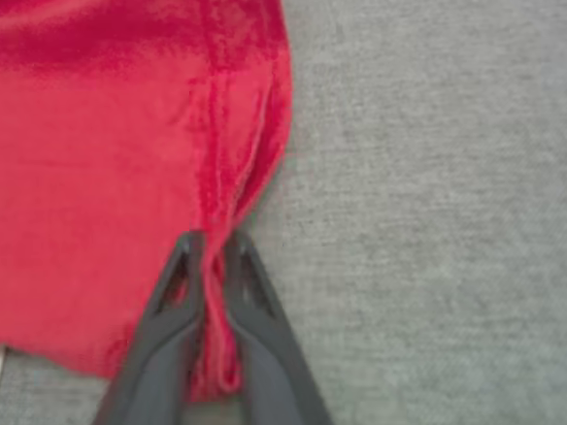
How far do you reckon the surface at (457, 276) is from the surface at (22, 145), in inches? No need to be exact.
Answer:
4 in
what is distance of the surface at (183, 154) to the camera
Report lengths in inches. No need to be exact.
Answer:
4 in
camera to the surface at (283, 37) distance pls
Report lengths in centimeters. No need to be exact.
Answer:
13 cm
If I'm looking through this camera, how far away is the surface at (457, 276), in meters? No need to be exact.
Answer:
0.10 m
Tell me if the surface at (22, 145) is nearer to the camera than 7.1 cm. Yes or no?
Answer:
no
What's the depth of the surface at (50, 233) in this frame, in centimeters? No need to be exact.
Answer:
10 cm
